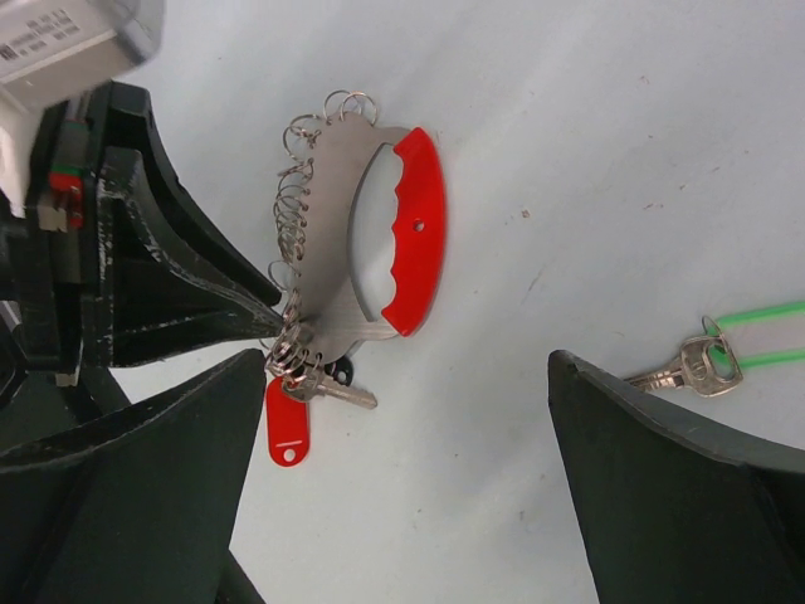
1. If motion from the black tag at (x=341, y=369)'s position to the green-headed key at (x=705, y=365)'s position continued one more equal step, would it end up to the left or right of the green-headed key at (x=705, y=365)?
Right.
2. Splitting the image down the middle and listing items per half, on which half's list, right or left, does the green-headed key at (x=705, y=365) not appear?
Left.
